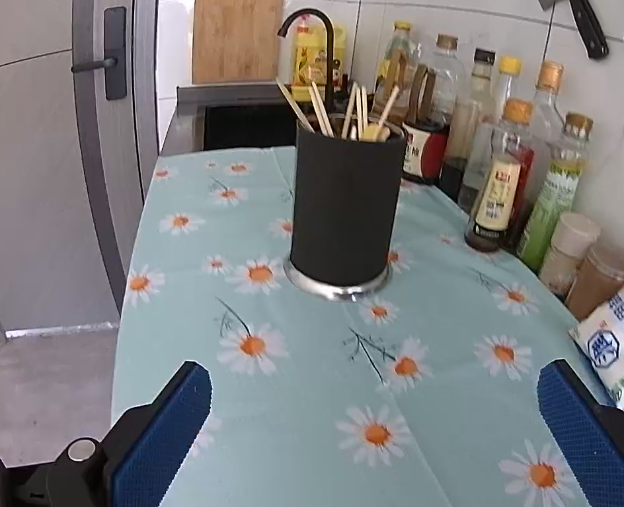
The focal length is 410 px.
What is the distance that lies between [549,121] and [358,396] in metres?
0.392

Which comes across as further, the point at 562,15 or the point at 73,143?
the point at 73,143

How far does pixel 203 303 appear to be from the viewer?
40.1cm

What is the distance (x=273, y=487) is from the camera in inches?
9.64

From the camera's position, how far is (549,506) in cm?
21.6

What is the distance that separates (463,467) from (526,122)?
1.245ft

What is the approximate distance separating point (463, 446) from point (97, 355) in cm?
151.5

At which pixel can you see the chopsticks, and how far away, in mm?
(351, 114), 417 mm

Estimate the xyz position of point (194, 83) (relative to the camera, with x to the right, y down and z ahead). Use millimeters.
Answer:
(-360, -490, 1094)

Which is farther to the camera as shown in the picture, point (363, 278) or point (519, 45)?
point (519, 45)

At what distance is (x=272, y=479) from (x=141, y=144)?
3.857 feet

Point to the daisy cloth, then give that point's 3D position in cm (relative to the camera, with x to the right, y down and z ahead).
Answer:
(375, 404), at (4.7, 12.0, 30.6)

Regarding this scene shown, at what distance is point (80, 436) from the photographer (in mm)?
1112

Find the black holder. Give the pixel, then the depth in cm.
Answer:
(346,205), 36.9 cm

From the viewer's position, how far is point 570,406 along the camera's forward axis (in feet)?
0.269

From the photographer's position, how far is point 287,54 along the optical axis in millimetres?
1121

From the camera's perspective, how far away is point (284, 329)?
37.7 cm

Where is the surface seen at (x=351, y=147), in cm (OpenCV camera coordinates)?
(3.3, -9.0, 33.8)

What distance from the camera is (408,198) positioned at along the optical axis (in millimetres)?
632

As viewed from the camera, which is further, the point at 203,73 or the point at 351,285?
the point at 203,73
